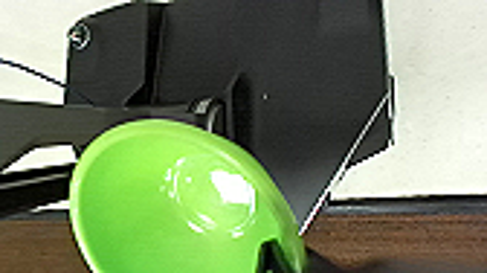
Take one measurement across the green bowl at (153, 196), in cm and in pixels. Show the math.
Physical size ~ 11.4 cm
Edge pixels: (71, 196), (282, 196)
Size in the image = 282 - 71 = 211 px
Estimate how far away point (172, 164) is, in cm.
16.1
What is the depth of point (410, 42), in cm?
61.2
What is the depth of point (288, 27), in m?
0.417
